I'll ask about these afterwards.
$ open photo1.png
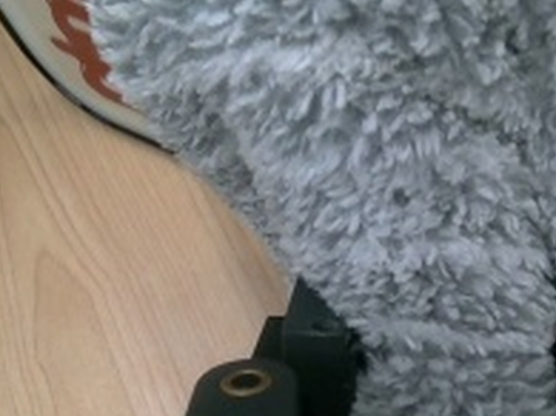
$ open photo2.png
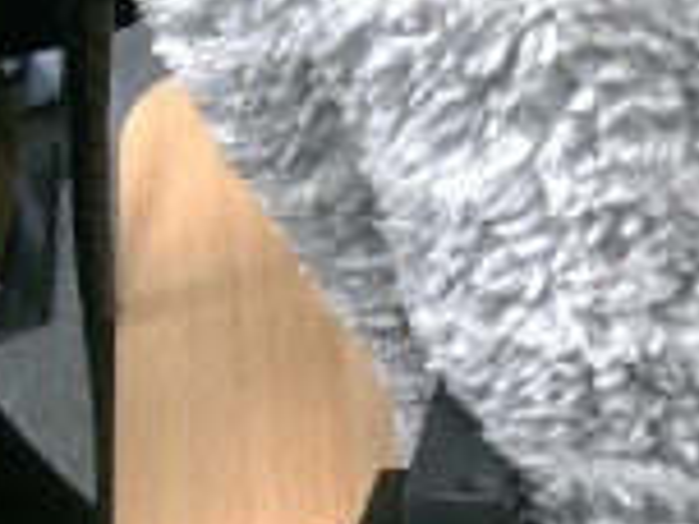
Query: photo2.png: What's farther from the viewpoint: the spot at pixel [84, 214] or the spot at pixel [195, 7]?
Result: the spot at pixel [84, 214]
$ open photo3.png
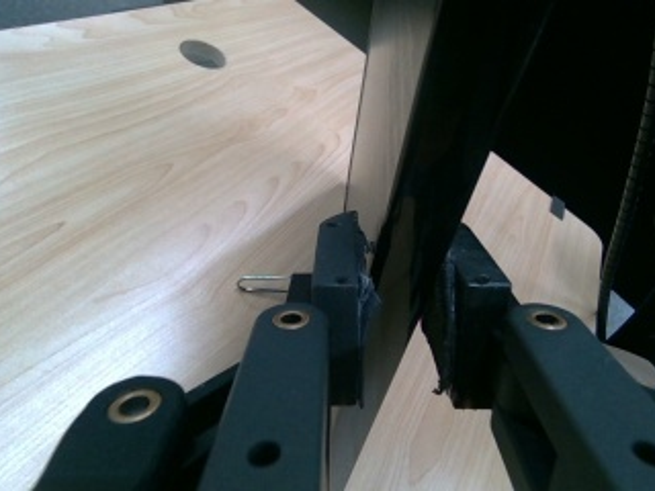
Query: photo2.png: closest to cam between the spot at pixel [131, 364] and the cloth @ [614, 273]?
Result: the cloth @ [614, 273]
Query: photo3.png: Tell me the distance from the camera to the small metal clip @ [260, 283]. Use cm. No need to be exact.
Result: 33 cm
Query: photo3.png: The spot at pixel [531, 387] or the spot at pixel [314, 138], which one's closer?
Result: the spot at pixel [531, 387]
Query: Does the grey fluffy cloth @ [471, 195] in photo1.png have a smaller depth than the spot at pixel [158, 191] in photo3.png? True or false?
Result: true
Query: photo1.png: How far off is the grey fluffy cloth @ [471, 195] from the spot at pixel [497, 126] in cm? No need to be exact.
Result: 1 cm
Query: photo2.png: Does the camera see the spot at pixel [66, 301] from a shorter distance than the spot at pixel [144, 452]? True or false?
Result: false
